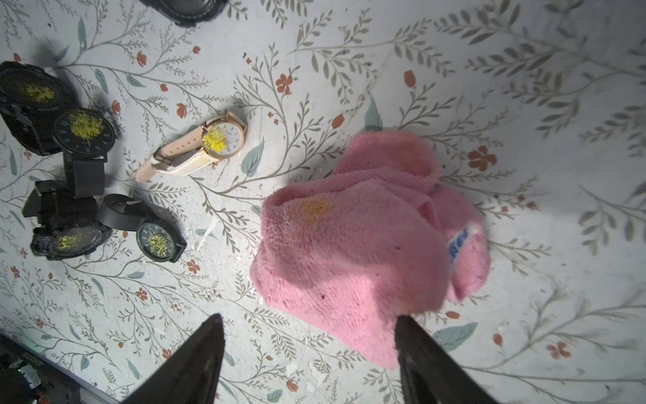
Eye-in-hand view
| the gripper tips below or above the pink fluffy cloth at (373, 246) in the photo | below |
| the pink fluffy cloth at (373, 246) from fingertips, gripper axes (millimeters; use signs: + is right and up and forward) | [+26, +25, +19] |
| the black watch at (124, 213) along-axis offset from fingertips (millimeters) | 114 |
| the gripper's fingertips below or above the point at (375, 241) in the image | below |
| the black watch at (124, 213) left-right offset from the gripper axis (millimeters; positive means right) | -173 |
